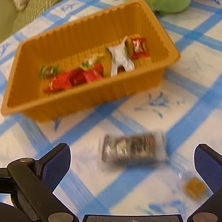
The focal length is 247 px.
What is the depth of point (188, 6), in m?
0.512
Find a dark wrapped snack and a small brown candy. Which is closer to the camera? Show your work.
Dark wrapped snack: pixel (133, 147), depth ≈ 29.1 cm
Small brown candy: pixel (194, 187), depth ≈ 24.6 cm
Compare the depths: 24.6 < 29.1
Answer: small brown candy
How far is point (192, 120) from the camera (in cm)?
32.4
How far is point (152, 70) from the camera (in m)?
0.322
